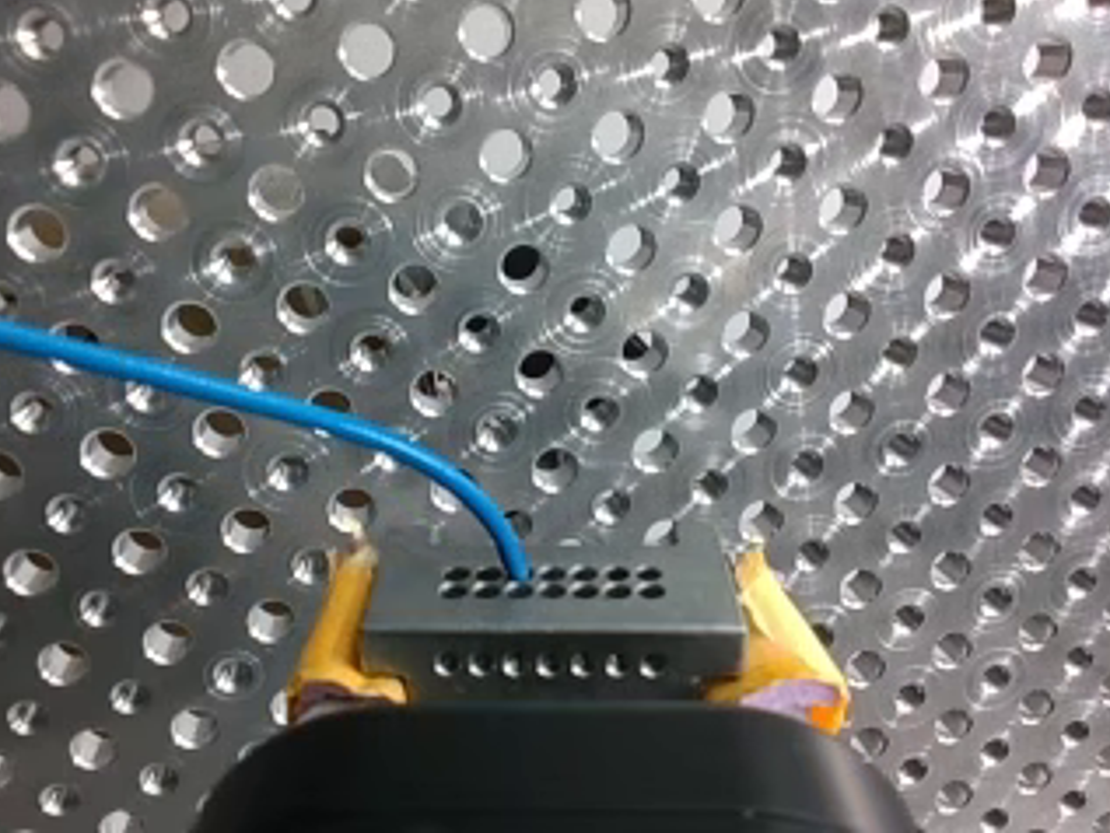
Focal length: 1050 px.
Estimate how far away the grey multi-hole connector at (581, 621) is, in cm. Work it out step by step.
Real span ≈ 4.0 cm
Opposite edges: (365, 621), (740, 621)
Span in the image = 740 - 365 = 375 px
Depth = focal length · real span / span in the image = 1050 · 4.0 / 375 = 11.2 cm
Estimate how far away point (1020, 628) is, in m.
0.234
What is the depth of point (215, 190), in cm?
17.9
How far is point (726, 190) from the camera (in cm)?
19.2
